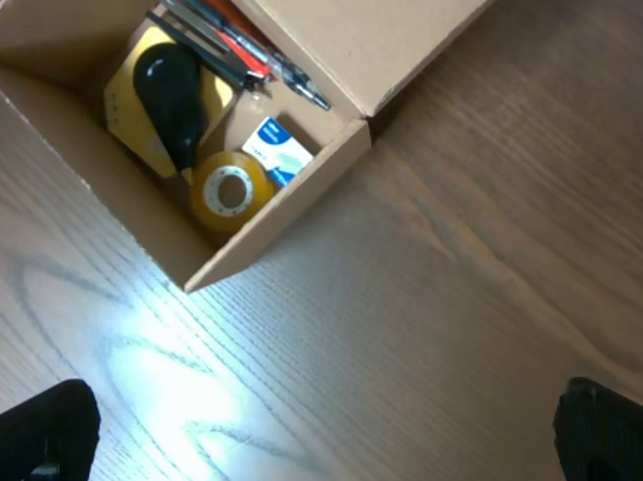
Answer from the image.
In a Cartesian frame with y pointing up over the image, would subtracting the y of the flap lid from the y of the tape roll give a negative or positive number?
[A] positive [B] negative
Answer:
[B] negative
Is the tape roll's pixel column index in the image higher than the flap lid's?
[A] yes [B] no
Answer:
[B] no
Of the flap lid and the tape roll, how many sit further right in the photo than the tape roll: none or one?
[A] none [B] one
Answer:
[B] one
